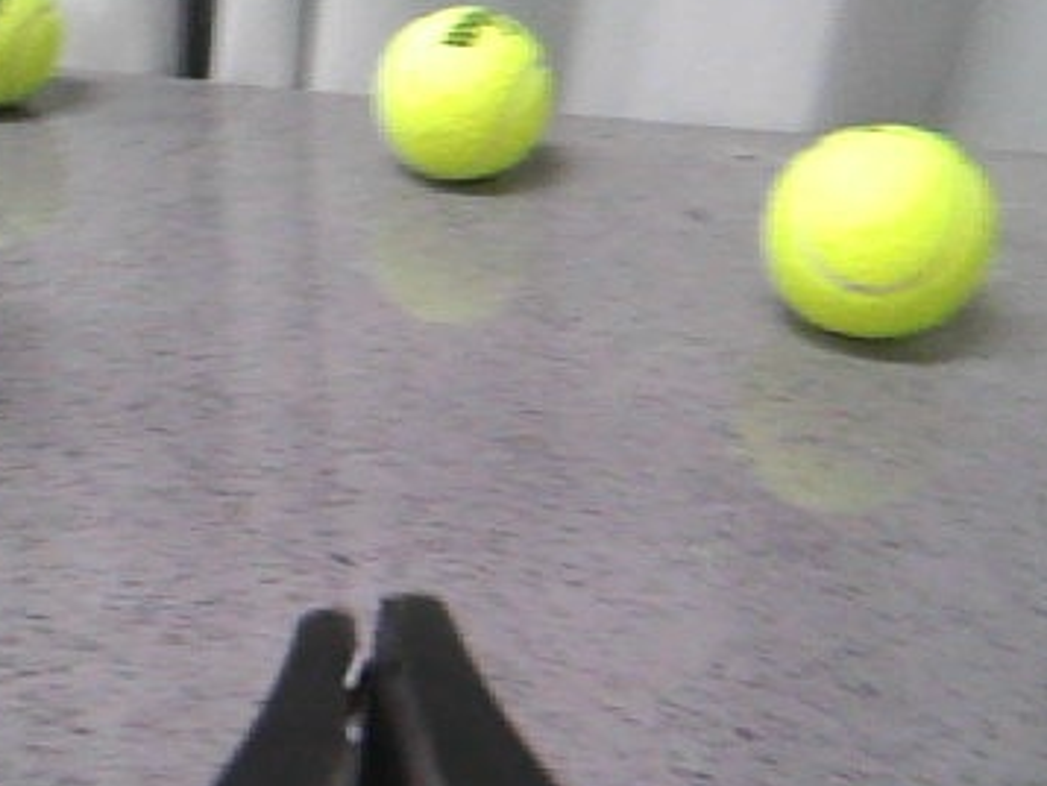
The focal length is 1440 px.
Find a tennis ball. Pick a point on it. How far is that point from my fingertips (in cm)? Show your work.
Where the fingertips would meet: pixel (406, 714), depth ≈ 11.7 cm
Tennis ball: pixel (884, 212), depth ≈ 42.3 cm
Ahead = object depth - fingertip depth = 42.3 - 11.7 = 30.6 cm
Right of the fingertips ≈ 14.7 cm
Down from the fingertips ≈ -6.3 cm
Total distance = √(ahead² + right² + down²) = √(30.6² + 14.7² + (-6.3)²) = 34.5 cm
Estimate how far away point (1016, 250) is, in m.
0.52
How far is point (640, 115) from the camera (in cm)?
67.5
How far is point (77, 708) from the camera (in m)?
0.29
